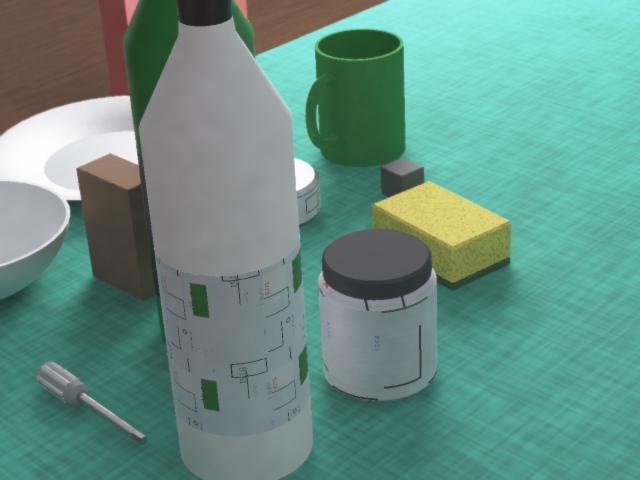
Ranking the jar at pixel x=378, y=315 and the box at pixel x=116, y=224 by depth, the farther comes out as the box.
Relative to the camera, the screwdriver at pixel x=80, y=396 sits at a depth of 35.5 inches.
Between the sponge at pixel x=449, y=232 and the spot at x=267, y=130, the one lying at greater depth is the sponge at pixel x=449, y=232.
